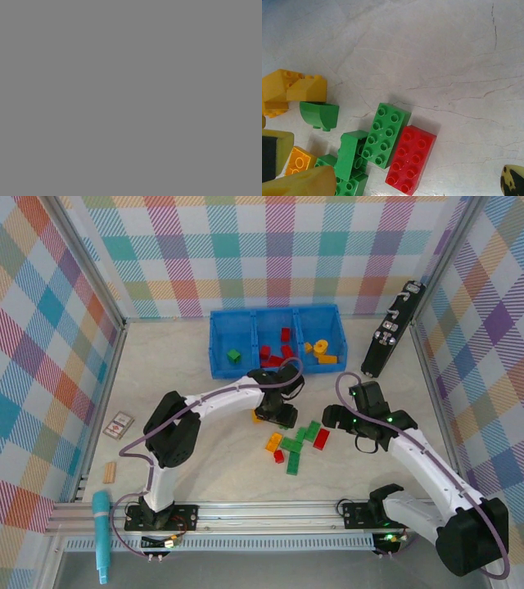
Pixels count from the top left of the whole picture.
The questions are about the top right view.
sideways offset of the red brick at 411,160 from fingertips - Left 0.005m
the red brick at 411,160 along-axis distance ahead of gripper - 0.073m
